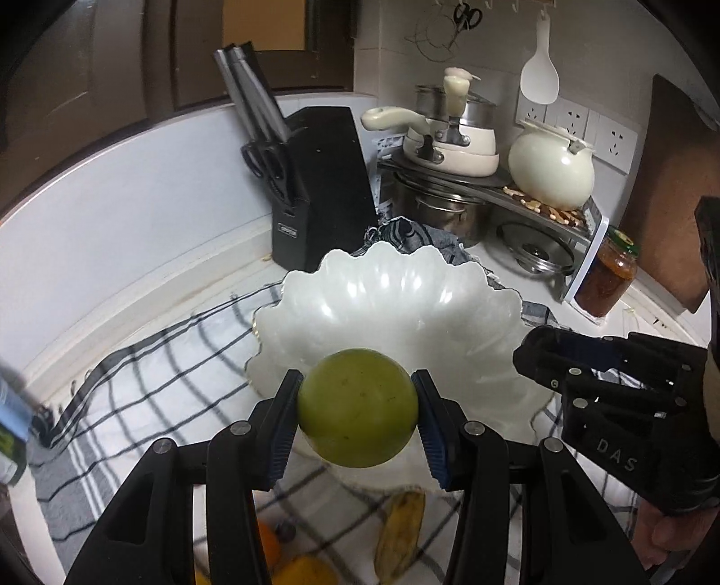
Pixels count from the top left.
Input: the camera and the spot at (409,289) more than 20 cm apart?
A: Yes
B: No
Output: A
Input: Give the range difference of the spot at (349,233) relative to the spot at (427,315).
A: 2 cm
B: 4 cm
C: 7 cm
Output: C
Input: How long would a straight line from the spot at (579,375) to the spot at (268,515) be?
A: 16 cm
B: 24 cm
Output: B
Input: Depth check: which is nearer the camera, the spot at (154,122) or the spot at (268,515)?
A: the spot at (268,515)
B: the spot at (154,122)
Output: A
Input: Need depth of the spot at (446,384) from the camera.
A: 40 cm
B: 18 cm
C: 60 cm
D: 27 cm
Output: D
